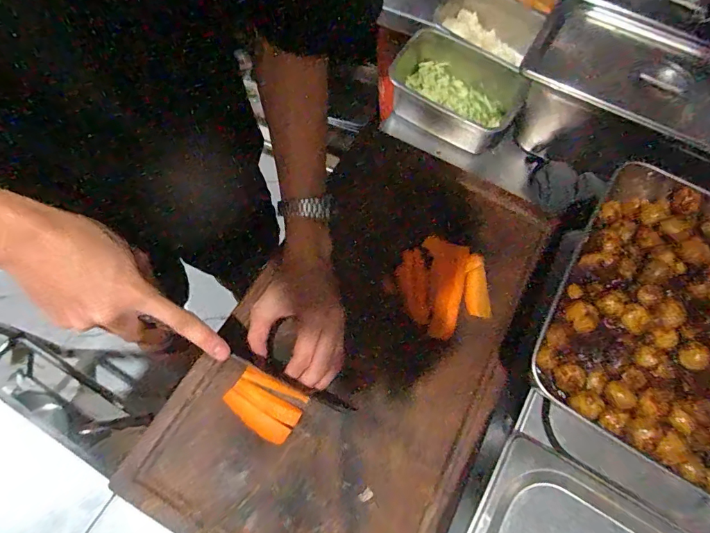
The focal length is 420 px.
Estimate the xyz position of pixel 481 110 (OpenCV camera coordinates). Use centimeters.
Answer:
(20.4, -25.1, 65.9)

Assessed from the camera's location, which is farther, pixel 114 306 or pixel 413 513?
pixel 413 513

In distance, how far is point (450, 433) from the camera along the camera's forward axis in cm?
45.1

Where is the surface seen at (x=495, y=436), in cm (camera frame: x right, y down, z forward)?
(14.7, 17.5, 44.3)

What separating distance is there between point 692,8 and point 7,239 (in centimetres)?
84.3

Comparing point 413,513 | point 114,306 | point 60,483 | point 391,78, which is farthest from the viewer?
point 391,78

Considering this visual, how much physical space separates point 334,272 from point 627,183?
36.6 centimetres

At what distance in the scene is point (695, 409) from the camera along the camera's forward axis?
324mm

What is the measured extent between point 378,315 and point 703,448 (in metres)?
0.30

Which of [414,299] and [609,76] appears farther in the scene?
[609,76]

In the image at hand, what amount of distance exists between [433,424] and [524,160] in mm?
420

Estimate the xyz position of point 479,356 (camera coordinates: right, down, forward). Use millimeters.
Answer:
(142, 100, 477)

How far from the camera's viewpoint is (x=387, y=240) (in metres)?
0.50

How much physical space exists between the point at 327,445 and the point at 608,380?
267mm

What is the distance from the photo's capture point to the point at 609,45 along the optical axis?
578 mm

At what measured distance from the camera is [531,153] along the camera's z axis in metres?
0.62

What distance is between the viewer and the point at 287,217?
46.5 cm

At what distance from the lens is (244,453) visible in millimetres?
441

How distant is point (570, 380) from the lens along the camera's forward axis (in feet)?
1.12

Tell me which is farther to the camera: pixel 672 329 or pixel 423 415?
pixel 423 415

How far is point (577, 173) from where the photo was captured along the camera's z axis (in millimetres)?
561

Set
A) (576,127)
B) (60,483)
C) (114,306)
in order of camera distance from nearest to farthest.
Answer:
1. (114,306)
2. (60,483)
3. (576,127)

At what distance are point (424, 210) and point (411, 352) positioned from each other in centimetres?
17.2
